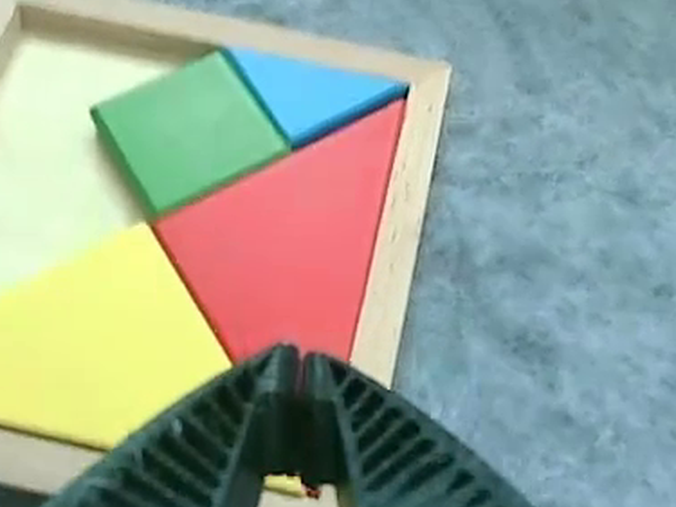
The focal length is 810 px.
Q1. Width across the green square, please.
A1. 0.035 meters

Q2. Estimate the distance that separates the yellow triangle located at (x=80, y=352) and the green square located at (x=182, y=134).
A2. 0.055 meters

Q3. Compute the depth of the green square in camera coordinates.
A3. 0.188 meters

